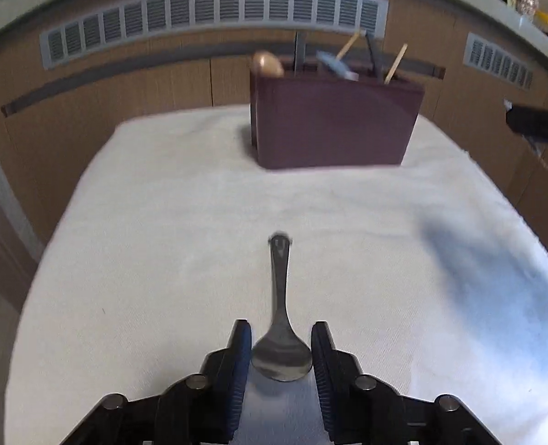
Distance from the spot at pixel 181,199 to the spoon located at 281,333?
0.159 metres.
Find out if the spoon located at 281,333 is farther than 0.092 metres from the camera
Reply YES or NO.
YES.
In three-dimensional space, how far apart are the spot at pixel 456,187 and the spot at pixel 202,95?
0.405 metres.
Compared with the spot at pixel 317,320, is the spot at pixel 204,438 farther from the camera? Reply YES or NO.
NO.
Relative to the camera, is the spot at pixel 366,66 nearer than the spot at pixel 181,199? Reply YES or NO.
NO.
I'd like to know which is nearer the camera: the spot at pixel 456,187 or the spot at pixel 202,95.
The spot at pixel 456,187.
